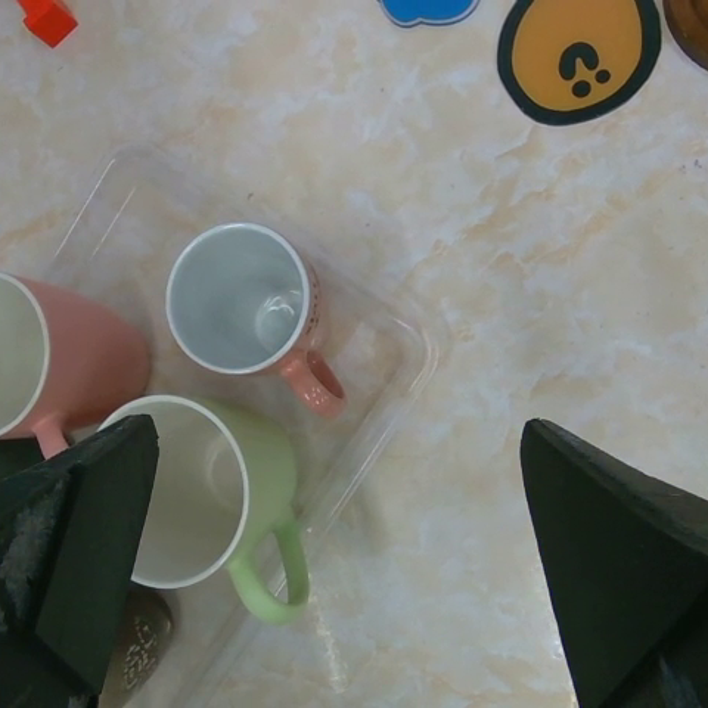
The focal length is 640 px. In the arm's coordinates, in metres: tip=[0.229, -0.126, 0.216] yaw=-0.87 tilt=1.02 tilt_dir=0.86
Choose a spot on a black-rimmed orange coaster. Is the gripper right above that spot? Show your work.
Black-rimmed orange coaster: at (581, 44)
Going straight down, the gripper lands at: (433, 438)
Error right in the image ≈ 0.085 m
Error up in the image ≈ 0.209 m
Image right, in the arm's axes = (cos(yaw), sin(yaw)) = (cos(-0.87), sin(-0.87)) = (0.645, -0.764)
Image up, in the arm's axes = (-sin(yaw), cos(yaw)) = (0.764, 0.645)
Move = error right · image right + error up · image up = 0.085 · (0.645, -0.764) + 0.209 · (0.764, 0.645) = (0.215, 0.070) m
New position = tip + move = (0.229, -0.126) + (0.215, 0.070) = (0.444, -0.056) m
Length of the move = √(0.215² + 0.070²) = 0.226 m
Lined up (within 0.02 m)? 0.226 ≥ 0.02, so no
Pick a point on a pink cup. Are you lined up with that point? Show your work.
Pink cup: at (242, 283)
Going straight down, the gripper lands at: (433, 438)
Error right in the image ≈ -0.097 m
Error up in the image ≈ 0.083 m
Image right, in the arm's axes = (cos(yaw), sin(yaw)) = (cos(-0.87), sin(-0.87)) = (0.645, -0.764)
Image up, in the arm's axes = (-sin(yaw), cos(yaw)) = (0.764, 0.645)
Move = error right · image right + error up · image up = -0.097 · (0.645, -0.764) + 0.083 · (0.764, 0.645) = (0.001, 0.128) m
New position = tip + move = (0.229, -0.126) + (0.001, 0.128) = (0.230, 0.002) m
Length of the move = √(0.001² + 0.128²) = 0.128 m
Lined up (within 0.02 m)? 0.128 ≥ 0.02, so no
